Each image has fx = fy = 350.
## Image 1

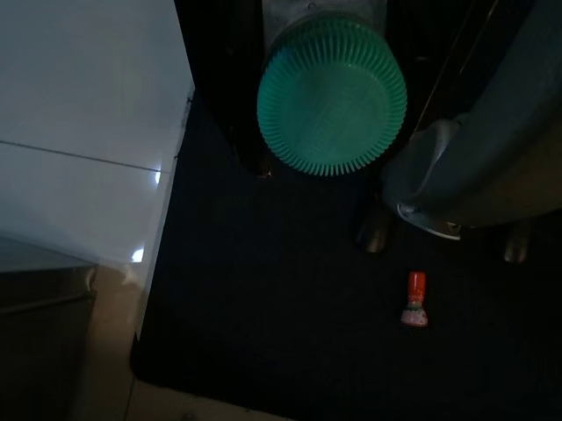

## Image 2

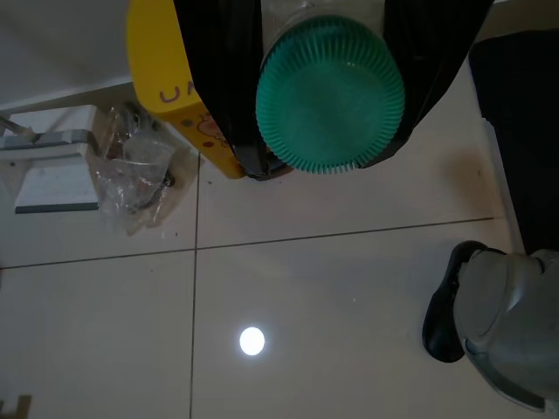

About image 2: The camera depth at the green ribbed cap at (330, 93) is 66 mm.
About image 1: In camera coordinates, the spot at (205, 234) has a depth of 603 mm.
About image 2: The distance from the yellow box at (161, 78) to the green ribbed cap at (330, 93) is 418 mm.
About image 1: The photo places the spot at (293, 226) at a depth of 596 mm.
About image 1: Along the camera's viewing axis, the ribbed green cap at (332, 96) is 66 mm out.
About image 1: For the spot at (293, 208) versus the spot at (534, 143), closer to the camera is the spot at (534, 143).
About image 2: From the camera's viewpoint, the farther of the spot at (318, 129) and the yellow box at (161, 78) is the yellow box at (161, 78).
